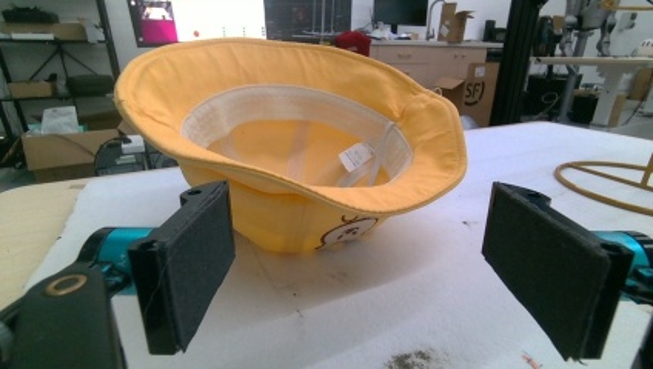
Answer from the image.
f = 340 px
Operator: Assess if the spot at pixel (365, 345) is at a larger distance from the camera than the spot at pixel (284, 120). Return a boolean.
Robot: false
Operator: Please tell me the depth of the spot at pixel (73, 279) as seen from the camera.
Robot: about 2.4 inches
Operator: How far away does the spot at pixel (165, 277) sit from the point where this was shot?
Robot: about 2.5 inches
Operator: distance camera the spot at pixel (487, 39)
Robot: about 125.1 inches
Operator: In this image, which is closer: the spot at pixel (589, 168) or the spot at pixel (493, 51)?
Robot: the spot at pixel (589, 168)
